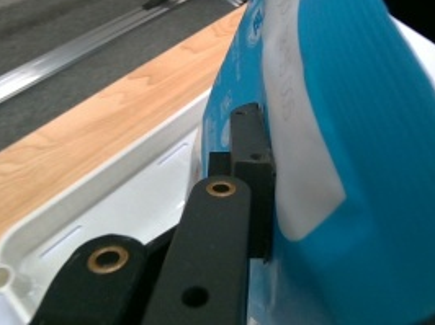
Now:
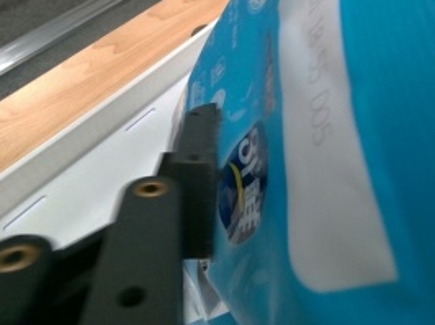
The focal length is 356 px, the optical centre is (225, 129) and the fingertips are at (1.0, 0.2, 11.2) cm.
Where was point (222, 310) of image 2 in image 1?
out of view
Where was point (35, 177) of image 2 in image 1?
[72, 208]
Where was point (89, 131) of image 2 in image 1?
[125, 164]
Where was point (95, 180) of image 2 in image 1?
[127, 211]
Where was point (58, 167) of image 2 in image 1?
[93, 198]
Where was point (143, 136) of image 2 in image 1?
[173, 169]
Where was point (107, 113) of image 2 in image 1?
[143, 148]
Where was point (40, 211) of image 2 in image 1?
[75, 240]
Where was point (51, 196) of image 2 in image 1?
[86, 226]
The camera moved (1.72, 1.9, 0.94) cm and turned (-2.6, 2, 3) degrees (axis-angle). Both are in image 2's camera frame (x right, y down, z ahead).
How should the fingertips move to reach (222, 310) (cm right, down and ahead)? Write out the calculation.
In image 1: out of view, so can't triangulate
Depth by eye ≈ 15.4 cm
Right of the camera = (x − centre x) × depth ÷ focal length = (222 − 225) × 15.4 ÷ 356 = -0.1 cm
Down from the camera = (y − centre y) × depth ÷ focal length = (310 − 129) × 15.4 ÷ 356 = 7.8 cm
From the fingertips = (right, down, depth) − fingertips = (-0.1, 7.8, 15.4) − (1.0, 0.2, 11.2) = (-1.1, 7.6, 4.2) cm
Would closing now pinch that exact spot? no
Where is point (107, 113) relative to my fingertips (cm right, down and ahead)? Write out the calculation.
In image 1: (143, 148)
Lens distortion: small
With the camera's turn undone = (143, 148) rotated by (2.6, -2, -3) degrees = (131, 137)
Disparity in x = 131 − 107 = 24 px
Pixels from centre = 131 − 225 = -94 px
Depth = (focal length × move right − pixels from centre × move ahead) ÷ disparity = (356 × 1.72 − (-94) × 0.94) ÷ 24 = (612.32 − (-88.36)) ÷ 24 = 700.68 ÷ 24 = 29.2 cm
Right of the camera = (x − centre x) × depth ÷ focal length = (107 − 225) × 29.2 ÷ 356 = -9.7 cm
Down from the camera = (y − centre y) × depth ÷ focal length = (113 − 129) × 29.2 ÷ 356 = -1.3 cm
From the fingertips = (right, down, depth) − fingertips = (-9.7, -1.3, 29.2) − (1.0, 0.2, 11.2) = (-10.7, -1.5, 18.0) cm
Would closing now pinch that exact spot? no
